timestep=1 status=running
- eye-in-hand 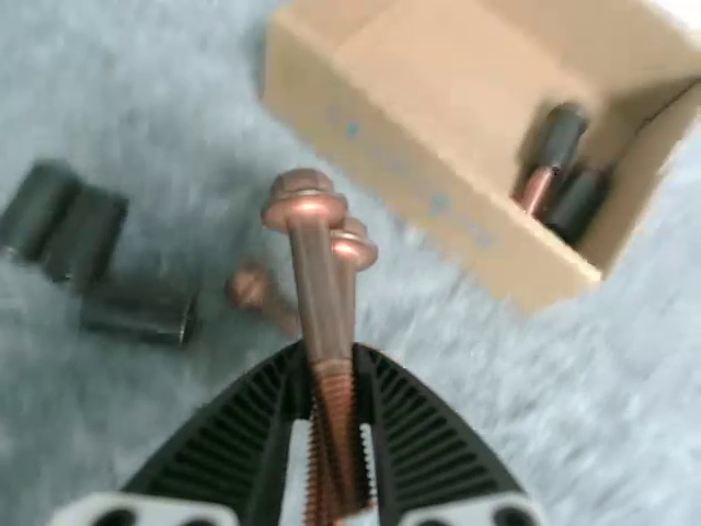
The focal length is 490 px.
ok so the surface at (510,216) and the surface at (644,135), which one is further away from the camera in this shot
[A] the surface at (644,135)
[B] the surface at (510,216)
A
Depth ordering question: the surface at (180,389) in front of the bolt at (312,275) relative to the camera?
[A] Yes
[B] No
B
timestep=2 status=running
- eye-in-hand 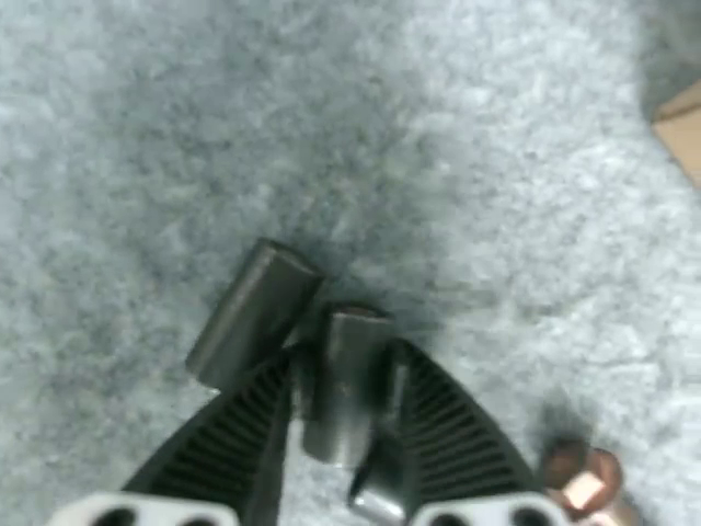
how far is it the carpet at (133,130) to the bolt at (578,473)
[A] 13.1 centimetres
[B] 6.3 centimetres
A
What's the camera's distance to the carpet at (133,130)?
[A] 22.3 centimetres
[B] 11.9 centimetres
B
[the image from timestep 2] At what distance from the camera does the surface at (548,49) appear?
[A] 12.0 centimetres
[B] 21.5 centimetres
A
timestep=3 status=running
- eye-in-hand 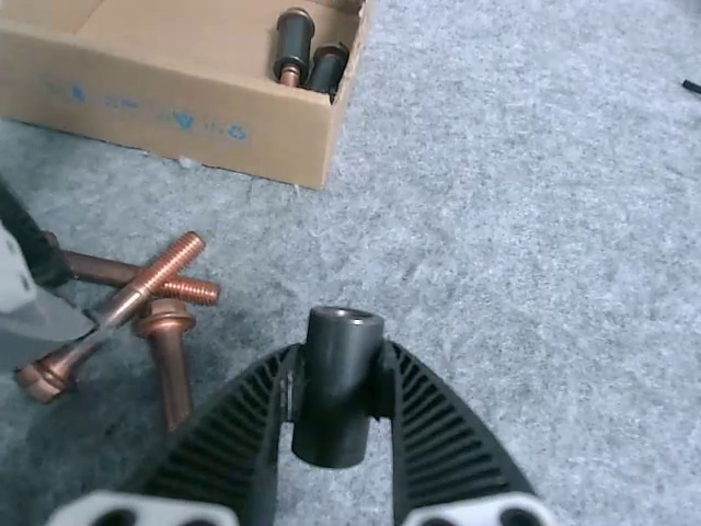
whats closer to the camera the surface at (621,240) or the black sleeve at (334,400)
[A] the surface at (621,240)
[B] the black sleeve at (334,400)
B
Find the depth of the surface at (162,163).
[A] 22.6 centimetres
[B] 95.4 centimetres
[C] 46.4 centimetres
A
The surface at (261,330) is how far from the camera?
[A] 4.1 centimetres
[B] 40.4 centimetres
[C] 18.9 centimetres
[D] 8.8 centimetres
C
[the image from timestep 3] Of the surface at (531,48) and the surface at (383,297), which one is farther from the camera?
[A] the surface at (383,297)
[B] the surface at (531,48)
B
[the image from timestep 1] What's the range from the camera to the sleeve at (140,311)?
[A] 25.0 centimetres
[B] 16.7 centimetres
B
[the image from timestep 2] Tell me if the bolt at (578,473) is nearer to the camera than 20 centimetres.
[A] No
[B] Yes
B
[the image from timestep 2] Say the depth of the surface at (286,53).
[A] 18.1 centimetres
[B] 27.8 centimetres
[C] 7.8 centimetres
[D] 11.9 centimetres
D
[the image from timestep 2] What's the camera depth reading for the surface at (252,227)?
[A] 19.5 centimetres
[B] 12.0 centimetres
B
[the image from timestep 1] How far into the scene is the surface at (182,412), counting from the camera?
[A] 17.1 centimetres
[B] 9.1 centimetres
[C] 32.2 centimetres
A
